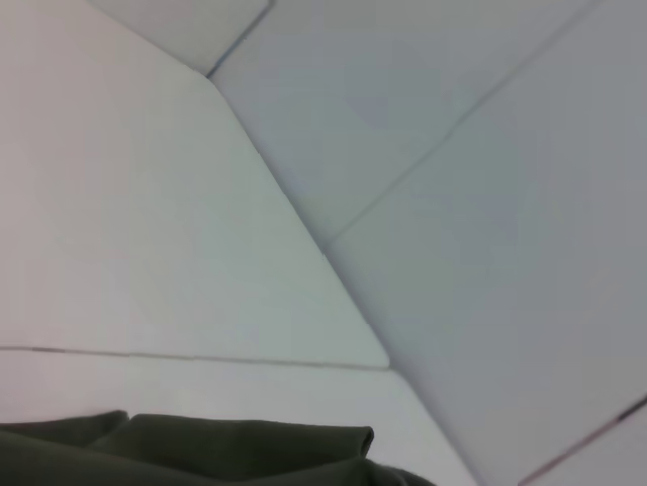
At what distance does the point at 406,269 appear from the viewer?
0.781 m

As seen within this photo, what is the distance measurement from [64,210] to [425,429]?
447 millimetres

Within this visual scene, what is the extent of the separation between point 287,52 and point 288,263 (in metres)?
0.379

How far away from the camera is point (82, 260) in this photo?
1.463ft

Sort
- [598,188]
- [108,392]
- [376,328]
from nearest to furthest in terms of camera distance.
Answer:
1. [108,392]
2. [598,188]
3. [376,328]

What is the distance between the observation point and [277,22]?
95.6 cm

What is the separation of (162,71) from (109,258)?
468mm

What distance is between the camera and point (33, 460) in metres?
0.296

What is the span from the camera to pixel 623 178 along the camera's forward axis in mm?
654

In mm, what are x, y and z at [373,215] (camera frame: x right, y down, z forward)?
(76, -43, 821)

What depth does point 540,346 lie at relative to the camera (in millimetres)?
677

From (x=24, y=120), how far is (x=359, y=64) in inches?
19.10

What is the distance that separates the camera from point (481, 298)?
2.364 feet

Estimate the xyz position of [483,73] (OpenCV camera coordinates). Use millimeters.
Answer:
(204, -213, 759)

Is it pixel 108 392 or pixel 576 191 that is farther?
pixel 576 191

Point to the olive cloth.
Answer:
[203,450]

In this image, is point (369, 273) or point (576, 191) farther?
point (369, 273)

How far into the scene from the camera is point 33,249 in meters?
0.415
